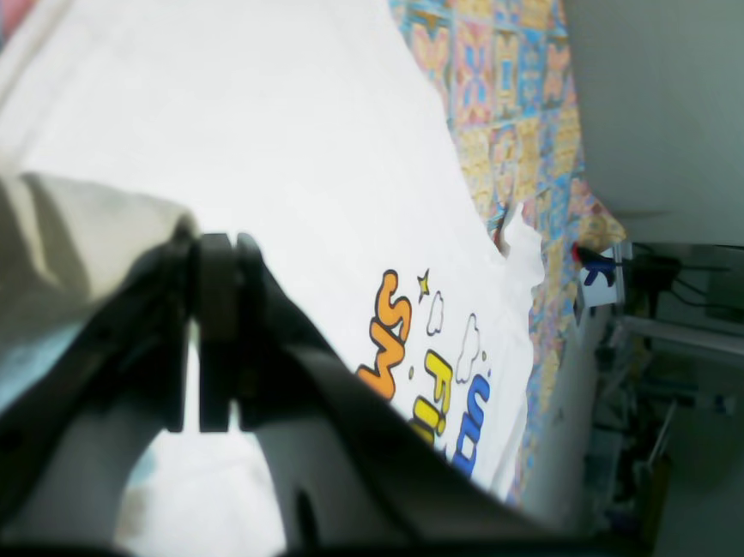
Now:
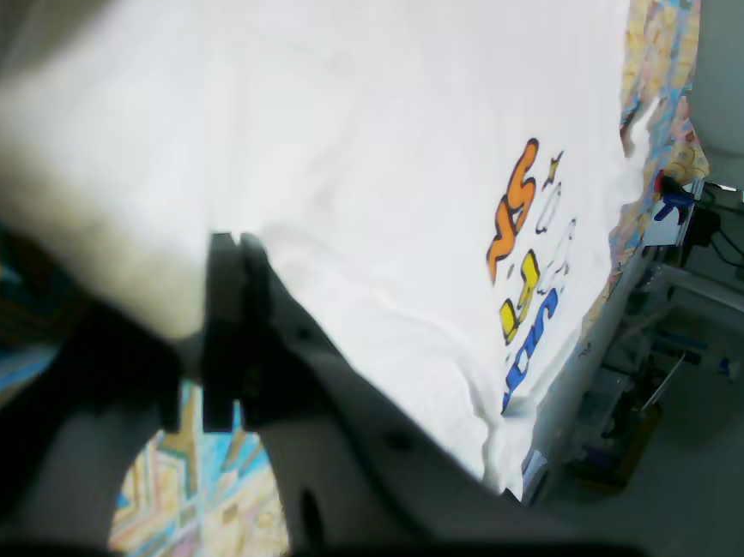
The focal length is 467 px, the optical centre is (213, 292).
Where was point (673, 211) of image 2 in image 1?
[599, 276]
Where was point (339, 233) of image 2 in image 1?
hidden
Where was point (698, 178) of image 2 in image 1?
[616, 242]
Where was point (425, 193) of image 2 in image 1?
hidden
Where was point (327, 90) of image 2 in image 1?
hidden
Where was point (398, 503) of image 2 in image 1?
on the gripper
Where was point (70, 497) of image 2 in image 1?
on the gripper
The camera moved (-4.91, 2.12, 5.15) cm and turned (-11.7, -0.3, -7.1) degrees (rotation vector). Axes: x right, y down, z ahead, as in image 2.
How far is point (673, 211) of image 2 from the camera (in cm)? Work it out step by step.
Same point in image 1: (599, 276)
Lens distortion: too large to triangulate
Depth by eye ≈ 76.1 cm
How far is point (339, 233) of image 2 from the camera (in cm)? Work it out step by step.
Same point in image 1: hidden, so can't triangulate
Depth by eye ≈ 16.3 cm
